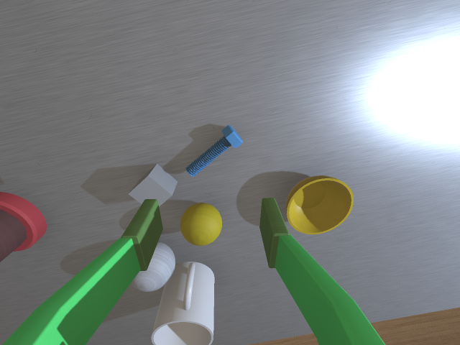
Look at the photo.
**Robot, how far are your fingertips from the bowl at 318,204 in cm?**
21.8 centimetres

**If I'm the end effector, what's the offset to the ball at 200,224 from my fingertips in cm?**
Left 2.0 centimetres; down 7.8 centimetres; forward 7.9 centimetres

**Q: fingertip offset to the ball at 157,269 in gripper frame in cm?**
Left 8.2 centimetres; down 14.6 centimetres; forward 7.0 centimetres

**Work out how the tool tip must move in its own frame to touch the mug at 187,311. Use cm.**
Left 4.3 centimetres; down 19.8 centimetres; forward 4.5 centimetres

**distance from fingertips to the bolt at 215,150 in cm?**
11.5 centimetres

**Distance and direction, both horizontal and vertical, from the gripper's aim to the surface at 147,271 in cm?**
Left 9.3 centimetres; down 14.4 centimetres

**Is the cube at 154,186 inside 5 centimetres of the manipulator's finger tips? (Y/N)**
N

